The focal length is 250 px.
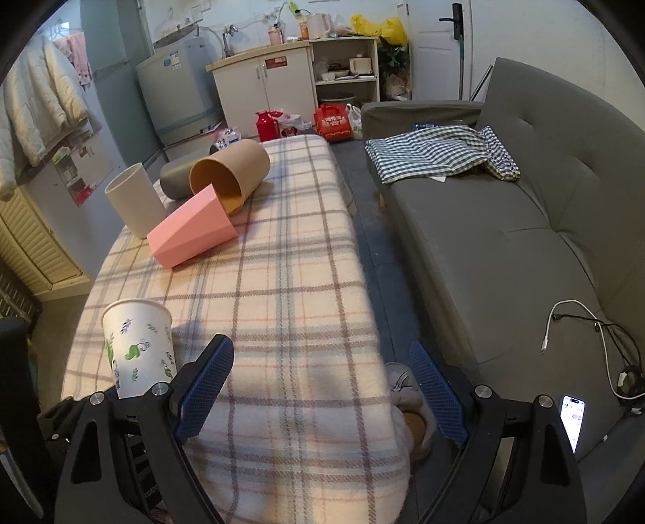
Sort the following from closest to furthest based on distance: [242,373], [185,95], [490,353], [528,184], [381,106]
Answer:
[242,373] < [490,353] < [528,184] < [381,106] < [185,95]

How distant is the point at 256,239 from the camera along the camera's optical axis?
0.27 meters

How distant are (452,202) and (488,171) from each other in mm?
271

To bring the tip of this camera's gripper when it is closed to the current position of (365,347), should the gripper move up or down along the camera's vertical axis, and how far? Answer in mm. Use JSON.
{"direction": "down", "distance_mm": 22}

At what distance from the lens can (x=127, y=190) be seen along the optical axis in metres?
0.25

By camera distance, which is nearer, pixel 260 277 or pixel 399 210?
pixel 260 277

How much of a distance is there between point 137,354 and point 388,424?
0.604ft

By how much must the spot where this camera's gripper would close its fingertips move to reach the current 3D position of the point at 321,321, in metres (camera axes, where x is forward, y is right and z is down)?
(0.071, -0.002, 0.005)

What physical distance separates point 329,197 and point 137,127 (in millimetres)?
1920

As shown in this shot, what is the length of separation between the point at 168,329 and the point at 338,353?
0.471ft

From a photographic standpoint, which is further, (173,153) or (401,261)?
(173,153)

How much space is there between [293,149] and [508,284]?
1.683 ft

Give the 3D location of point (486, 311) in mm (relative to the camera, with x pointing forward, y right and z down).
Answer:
(393, 312, 78)

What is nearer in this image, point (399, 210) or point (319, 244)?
point (319, 244)

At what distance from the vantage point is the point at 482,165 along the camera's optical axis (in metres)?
0.65

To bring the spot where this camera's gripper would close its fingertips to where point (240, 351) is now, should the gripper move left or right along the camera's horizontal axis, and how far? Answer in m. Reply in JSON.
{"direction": "left", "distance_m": 0.069}

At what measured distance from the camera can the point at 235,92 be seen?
4.601 ft

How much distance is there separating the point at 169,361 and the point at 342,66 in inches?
85.75

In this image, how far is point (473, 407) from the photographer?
6.2 centimetres

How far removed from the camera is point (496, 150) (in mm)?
657

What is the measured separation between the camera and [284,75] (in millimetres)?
1351

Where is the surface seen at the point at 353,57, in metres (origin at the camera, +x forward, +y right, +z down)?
(1.421, 0.245, -1.692)

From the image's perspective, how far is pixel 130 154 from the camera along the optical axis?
119.9 centimetres

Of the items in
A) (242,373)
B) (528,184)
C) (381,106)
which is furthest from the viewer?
(381,106)

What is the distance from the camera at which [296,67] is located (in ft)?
4.29

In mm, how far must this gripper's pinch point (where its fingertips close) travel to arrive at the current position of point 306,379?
60

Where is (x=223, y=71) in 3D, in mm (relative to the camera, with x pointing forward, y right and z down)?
(1249, -707, -1427)
